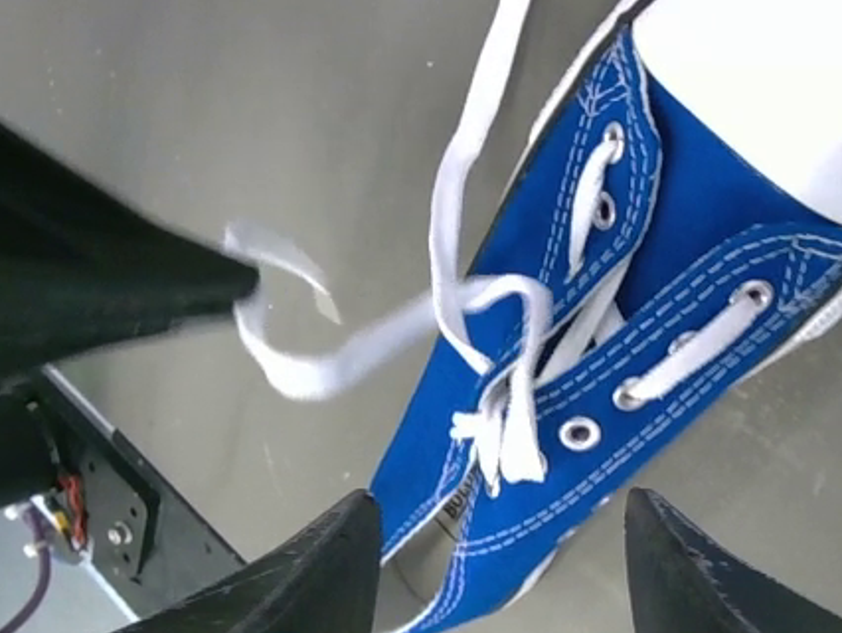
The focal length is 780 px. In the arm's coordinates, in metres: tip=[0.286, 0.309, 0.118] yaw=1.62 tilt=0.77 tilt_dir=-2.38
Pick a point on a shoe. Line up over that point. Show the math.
Shoe: at (761, 127)
Going straight down, the gripper lands at: (599, 440)
Offset right in the image ~ 0.026 m
Offset up in the image ~ 0.070 m
Image right, in the arm's axes = (cos(yaw), sin(yaw)) = (cos(1.62), sin(1.62)) = (-0.049, 0.999)
Image up, in the arm's axes = (-sin(yaw), cos(yaw)) = (-0.999, -0.049)
Move = offset right * image right + offset up * image up = 0.026 * (-0.049, 0.999) + 0.070 * (-0.999, -0.049) = (-0.071, 0.023) m
New position = tip + move = (0.286, 0.309) + (-0.071, 0.023) = (0.215, 0.332) m
Length of the move = sqrt((-0.071)**2 + 0.023**2) = 0.075 m
Lined up already (within 0.02 m)? 0.075 >= 0.02, so no
